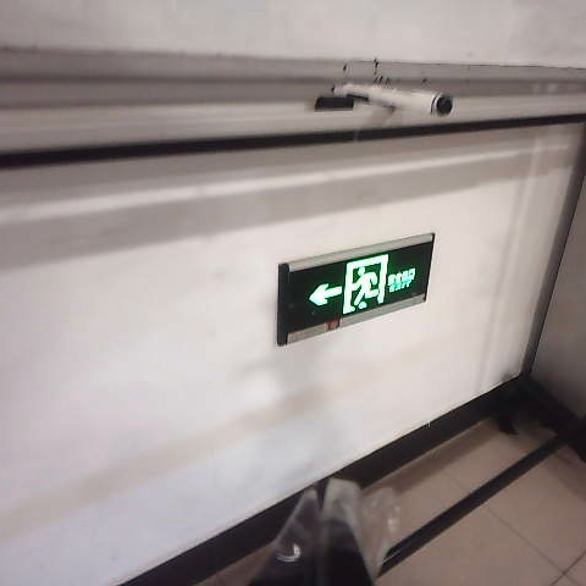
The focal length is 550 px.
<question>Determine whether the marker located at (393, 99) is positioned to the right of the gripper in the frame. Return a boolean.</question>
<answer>True</answer>
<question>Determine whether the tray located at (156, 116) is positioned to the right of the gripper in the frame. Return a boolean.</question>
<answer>False</answer>
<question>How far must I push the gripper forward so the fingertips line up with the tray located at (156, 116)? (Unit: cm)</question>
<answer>Approx. 28.9 cm.</answer>
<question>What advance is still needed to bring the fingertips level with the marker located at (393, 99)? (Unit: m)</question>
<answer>Approx. 0.407 m.</answer>
